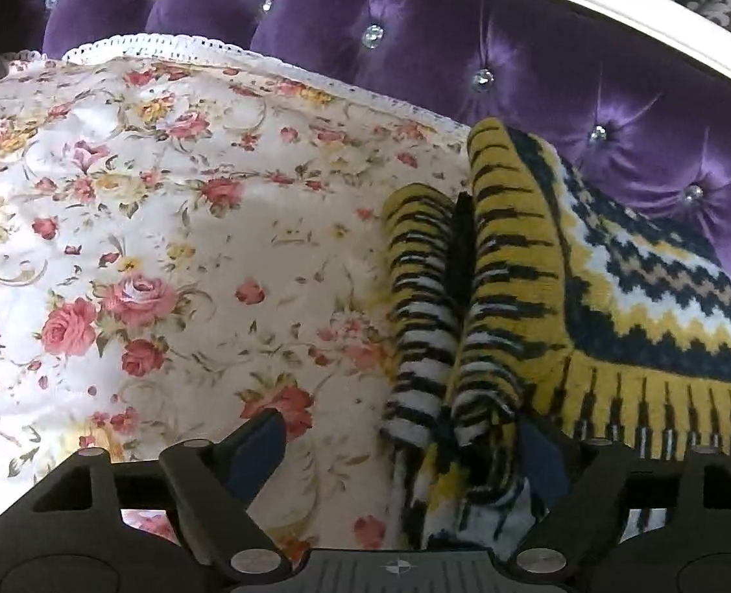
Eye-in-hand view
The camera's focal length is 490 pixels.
The range from the camera to pixel (325, 338) is 0.186 meters.
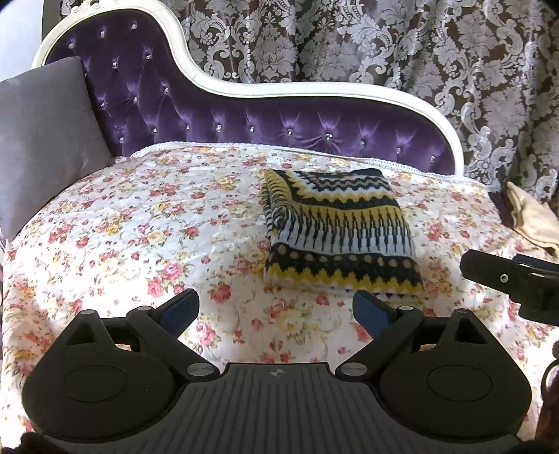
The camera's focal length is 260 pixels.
The range from the camera to pixel (157, 303) is 0.279 meters.
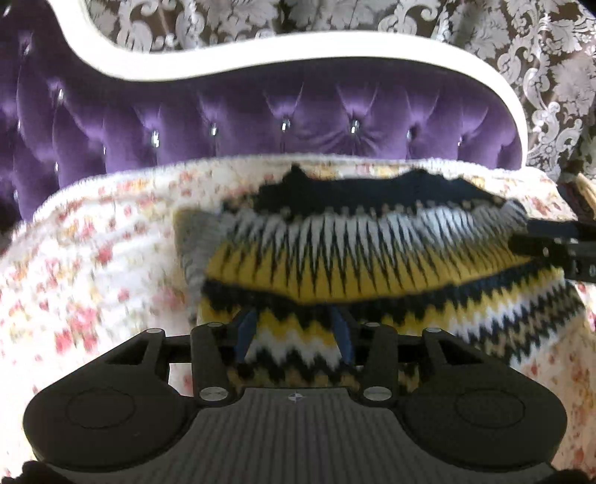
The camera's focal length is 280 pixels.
The range from the camera to pixel (503, 154) is 0.374 meters.
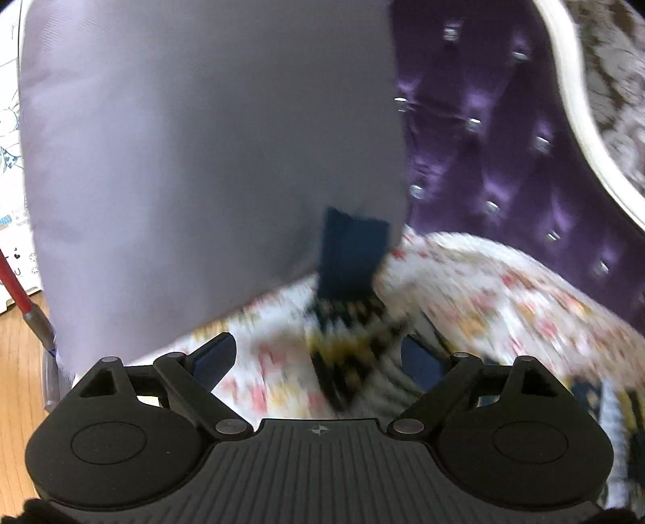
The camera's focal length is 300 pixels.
The range from the camera to pixel (259, 212) is 0.190 meters.
